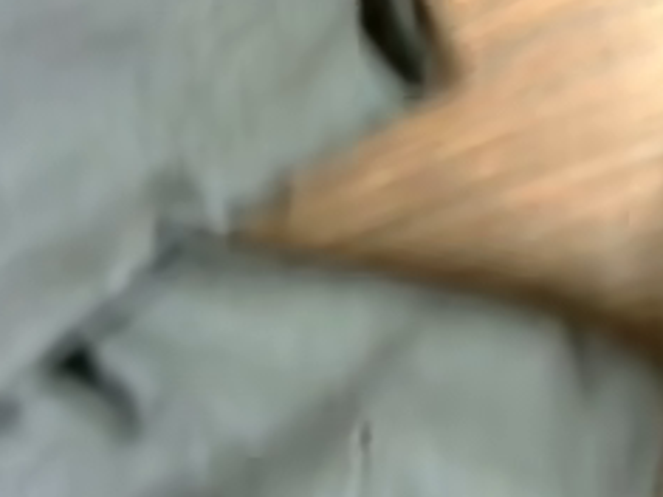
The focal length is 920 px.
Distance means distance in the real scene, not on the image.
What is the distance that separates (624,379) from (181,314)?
0.111 metres

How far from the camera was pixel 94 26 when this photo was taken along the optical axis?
0.221 metres

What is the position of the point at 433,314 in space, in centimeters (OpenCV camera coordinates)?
(2.2, 1.4, 19.3)

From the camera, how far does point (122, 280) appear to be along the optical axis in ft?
0.788

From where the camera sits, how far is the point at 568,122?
0.162 m

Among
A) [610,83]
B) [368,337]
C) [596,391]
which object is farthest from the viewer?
[368,337]

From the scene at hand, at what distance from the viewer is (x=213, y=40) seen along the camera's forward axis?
204mm

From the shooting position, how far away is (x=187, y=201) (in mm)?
221

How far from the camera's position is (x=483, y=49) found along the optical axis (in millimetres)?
167

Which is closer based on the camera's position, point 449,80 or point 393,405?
point 449,80

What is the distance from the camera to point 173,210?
8.83 inches

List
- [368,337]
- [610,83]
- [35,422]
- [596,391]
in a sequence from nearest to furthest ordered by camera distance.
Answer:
[610,83] < [596,391] < [368,337] < [35,422]

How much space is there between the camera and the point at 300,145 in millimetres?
199

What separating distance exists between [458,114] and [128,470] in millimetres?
148

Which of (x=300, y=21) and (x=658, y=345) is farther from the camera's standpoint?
(x=300, y=21)

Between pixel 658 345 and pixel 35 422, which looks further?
pixel 35 422

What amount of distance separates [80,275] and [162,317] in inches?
1.03

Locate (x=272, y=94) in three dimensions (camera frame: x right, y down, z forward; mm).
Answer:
(-11, -32, 199)

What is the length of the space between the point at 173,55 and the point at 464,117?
0.071 meters

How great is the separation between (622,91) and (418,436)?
9.2cm

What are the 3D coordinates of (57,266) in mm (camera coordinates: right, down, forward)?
(-67, 5, 253)

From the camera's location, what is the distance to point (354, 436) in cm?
21.7

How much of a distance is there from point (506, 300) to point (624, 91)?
50 mm
